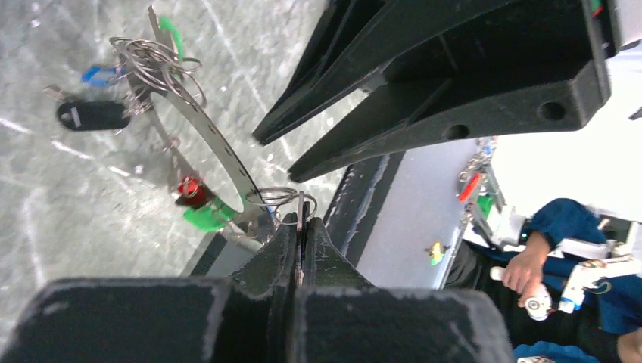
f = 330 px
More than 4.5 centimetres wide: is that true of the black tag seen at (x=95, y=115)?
no
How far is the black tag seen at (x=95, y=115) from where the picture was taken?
About 10.0 inches from the camera.
